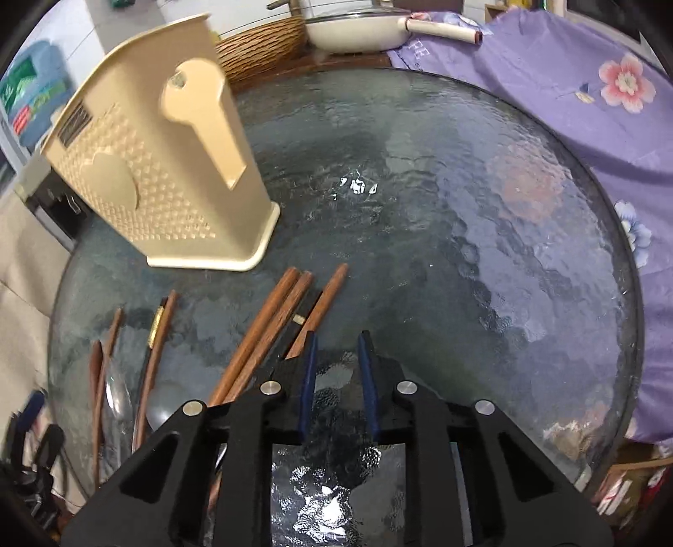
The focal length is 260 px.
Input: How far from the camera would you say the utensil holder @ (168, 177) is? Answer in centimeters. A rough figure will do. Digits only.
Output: 10
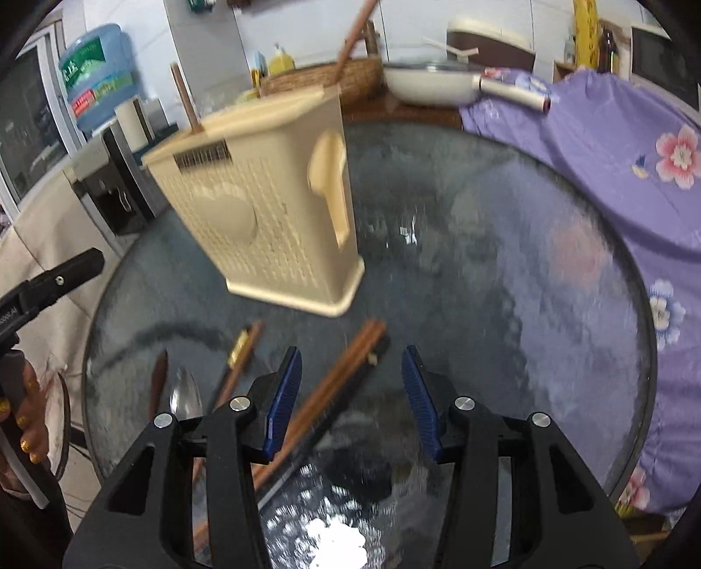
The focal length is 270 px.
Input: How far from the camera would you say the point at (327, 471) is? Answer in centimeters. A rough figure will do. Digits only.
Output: 14
